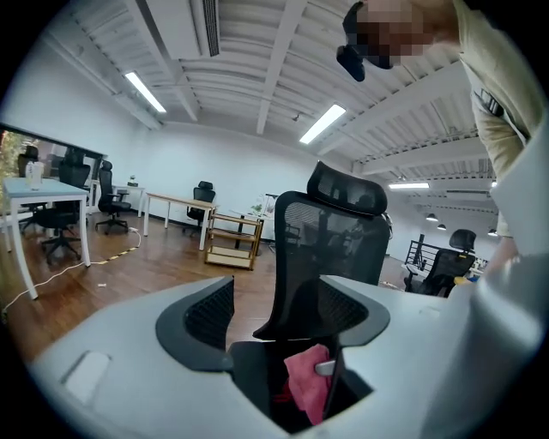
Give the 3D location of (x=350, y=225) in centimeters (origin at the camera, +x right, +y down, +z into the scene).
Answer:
(28.0, 4.0, 45.0)

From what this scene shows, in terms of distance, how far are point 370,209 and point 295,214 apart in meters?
0.324

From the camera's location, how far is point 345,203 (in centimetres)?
44.2

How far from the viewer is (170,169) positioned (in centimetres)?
256.8

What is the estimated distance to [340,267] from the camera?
0.416 metres

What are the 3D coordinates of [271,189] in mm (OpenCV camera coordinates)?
(-121, -619, 3191)

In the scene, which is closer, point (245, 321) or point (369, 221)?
point (369, 221)

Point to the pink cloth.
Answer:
(304,381)

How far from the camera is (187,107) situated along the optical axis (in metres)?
1.953

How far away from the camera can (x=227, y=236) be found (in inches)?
63.76

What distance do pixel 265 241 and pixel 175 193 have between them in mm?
2588

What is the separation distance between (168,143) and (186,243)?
8.666 ft

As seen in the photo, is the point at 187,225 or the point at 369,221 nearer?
the point at 369,221

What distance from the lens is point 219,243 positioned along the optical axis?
236.9 centimetres

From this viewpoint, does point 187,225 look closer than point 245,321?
No

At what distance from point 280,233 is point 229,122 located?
3483 mm

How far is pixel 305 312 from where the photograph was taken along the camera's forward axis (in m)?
0.342

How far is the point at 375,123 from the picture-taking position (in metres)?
1.544
